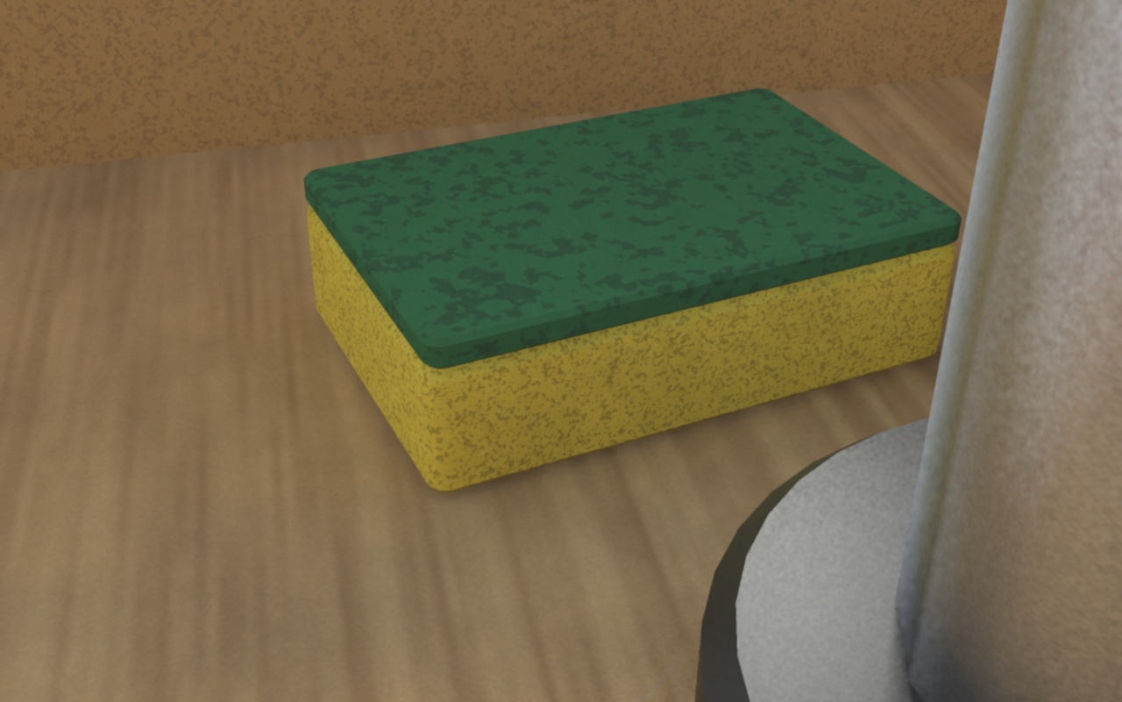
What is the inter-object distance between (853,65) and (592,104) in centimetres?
7.9

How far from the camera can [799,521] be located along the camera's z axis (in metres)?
0.189

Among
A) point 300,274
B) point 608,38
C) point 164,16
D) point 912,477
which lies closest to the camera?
point 912,477

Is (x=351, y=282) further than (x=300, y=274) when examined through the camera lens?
No

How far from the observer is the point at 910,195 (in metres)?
0.277

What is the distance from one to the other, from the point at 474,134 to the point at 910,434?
0.660 ft

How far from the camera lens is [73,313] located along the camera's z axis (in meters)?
0.299

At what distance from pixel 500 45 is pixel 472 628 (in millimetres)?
198

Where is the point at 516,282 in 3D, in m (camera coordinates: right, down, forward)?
(-0.008, -0.012, 0.246)

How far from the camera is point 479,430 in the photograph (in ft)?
0.795

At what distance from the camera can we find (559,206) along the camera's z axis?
0.271 m

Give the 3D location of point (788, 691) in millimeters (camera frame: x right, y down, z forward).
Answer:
(26, 40, 163)

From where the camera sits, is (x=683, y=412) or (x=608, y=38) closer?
(x=683, y=412)

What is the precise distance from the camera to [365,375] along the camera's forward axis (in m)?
0.272

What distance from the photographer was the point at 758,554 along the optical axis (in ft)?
0.601

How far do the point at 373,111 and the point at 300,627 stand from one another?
18.8cm

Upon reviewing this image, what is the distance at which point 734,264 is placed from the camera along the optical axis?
0.252m
